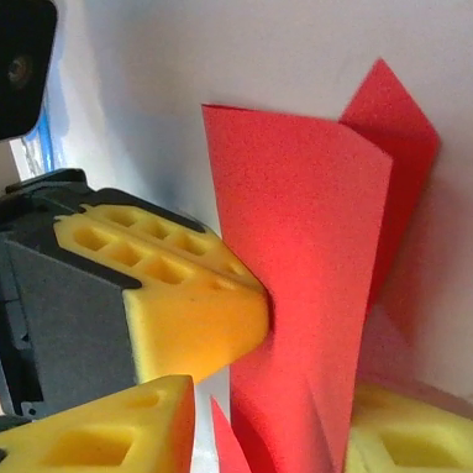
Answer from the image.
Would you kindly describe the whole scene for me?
A folded red piece that looks like paper stands in the middle of the view, in front of a pale surface. Yellow robot fingertips are around it, one of them on a black mount pressing against it from the left. Part of a black device shows in the upper left corner.

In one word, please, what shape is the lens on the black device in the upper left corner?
Round

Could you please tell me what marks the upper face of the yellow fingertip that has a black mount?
It has rows of small recessed hollows.

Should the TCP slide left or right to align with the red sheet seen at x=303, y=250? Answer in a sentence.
To grasp the red sheet seen at x=303, y=250, the jaws have to slide right.

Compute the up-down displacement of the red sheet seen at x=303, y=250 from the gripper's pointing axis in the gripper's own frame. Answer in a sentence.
Viewed through the wrist-mounted camera, the red sheet seen at x=303, y=250 is displaced vertically from the gripper's boresight by 18 millimeters up.

